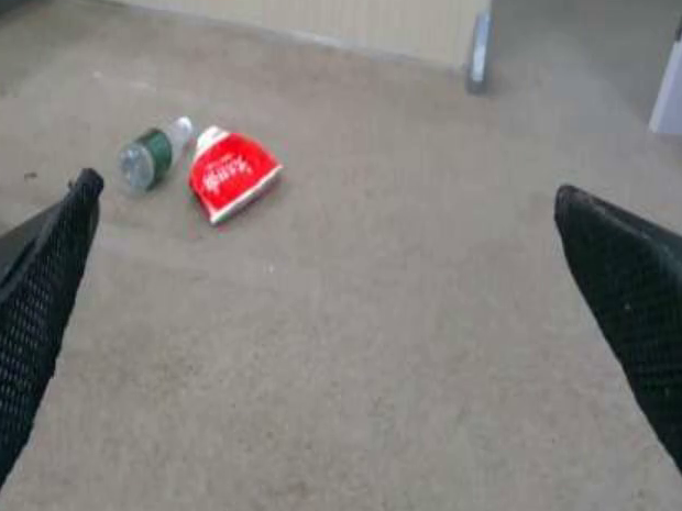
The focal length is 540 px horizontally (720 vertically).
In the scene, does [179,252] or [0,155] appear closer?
[179,252]

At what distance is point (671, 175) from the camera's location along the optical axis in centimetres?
110.7

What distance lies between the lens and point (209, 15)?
144.5 centimetres

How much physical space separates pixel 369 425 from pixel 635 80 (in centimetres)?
131.8

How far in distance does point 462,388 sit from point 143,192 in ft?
1.68

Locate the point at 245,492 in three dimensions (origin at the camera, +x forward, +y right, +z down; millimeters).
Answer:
(496, -86, 161)

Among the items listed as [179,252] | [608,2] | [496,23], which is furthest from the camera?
[608,2]

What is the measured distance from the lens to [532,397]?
631mm

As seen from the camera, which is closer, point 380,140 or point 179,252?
point 179,252

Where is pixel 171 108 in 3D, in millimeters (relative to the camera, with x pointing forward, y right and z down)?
(1041, -336, -219)

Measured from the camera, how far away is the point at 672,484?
57.6 centimetres

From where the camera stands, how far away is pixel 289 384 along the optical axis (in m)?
0.59

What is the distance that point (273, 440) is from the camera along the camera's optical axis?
541 millimetres

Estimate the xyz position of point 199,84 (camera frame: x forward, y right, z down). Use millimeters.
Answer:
(1138, -304, -278)

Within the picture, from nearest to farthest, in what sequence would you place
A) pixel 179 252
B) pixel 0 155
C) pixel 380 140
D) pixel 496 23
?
pixel 179 252 < pixel 0 155 < pixel 380 140 < pixel 496 23

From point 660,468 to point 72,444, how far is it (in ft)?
1.91

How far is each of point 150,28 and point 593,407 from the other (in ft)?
3.94

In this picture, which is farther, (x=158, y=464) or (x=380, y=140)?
(x=380, y=140)

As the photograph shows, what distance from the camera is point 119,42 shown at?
1.27 m

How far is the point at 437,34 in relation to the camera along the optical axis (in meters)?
1.39

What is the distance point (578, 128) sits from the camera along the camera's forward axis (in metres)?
1.23

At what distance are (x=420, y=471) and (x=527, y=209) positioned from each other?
508mm

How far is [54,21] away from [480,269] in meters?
1.17
